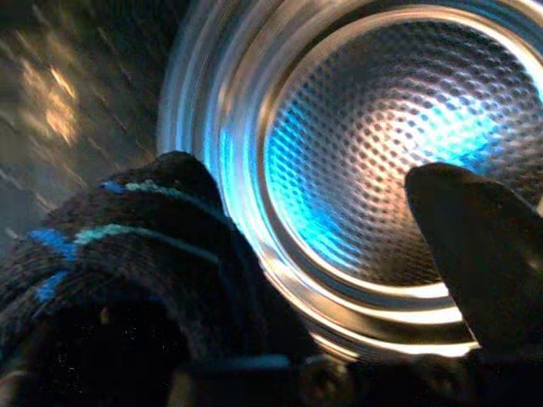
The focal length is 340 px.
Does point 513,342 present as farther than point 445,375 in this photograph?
Yes

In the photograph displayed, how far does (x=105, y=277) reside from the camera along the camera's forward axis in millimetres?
59

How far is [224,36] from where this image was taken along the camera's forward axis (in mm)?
410

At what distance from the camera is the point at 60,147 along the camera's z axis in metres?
0.354

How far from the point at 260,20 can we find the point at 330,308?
0.361 metres

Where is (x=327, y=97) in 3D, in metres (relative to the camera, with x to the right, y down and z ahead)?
(0.070, -0.128, 0.431)

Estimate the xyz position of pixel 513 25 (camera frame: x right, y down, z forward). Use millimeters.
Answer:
(222, -160, 315)

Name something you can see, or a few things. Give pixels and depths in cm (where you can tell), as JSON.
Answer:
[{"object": "blue-lit perforated drum", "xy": [382, 153], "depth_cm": 41.1}, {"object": "dark knitted garment", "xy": [109, 270]}]

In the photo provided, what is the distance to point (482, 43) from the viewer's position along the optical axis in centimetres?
33.5

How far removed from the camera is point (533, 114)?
33.3cm

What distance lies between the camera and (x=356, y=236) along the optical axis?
1.434ft

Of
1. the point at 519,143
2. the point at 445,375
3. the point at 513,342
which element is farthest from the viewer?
the point at 519,143

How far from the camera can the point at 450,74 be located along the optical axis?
1.178ft

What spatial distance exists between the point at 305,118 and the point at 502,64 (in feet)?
0.706

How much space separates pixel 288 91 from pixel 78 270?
0.419 metres

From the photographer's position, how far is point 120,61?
381mm

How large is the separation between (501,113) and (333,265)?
0.254 m

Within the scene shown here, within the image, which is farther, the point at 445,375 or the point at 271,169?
the point at 271,169
